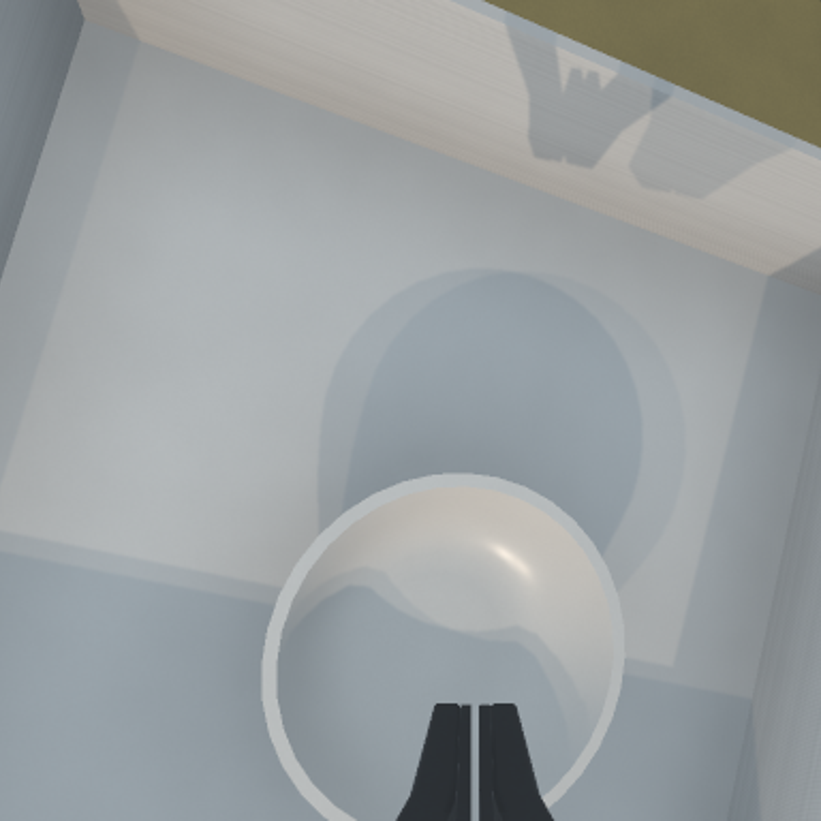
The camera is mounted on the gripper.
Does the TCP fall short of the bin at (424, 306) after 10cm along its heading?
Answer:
no
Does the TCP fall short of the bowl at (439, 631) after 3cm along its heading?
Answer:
yes
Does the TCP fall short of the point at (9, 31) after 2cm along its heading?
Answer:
yes
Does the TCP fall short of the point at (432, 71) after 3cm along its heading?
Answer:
yes
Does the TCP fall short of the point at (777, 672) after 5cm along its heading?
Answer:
yes
